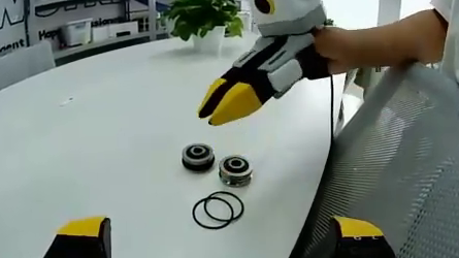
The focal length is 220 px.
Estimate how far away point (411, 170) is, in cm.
14.1
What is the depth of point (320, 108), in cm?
47.0
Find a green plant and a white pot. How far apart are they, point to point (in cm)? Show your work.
Green plant: pixel (202, 11), depth ~ 82.6 cm
White pot: pixel (208, 44), depth ~ 93.0 cm
Gap in the image plane ~ 11.8 cm
Depth gap = 93.0 - 82.6 = 10.4 cm
Total distance = sqrt(gap in the image plane**2 + depth gap**2) = sqrt(11.8**2 + 10.4**2) = 15.7 cm
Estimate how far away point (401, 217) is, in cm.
11.7
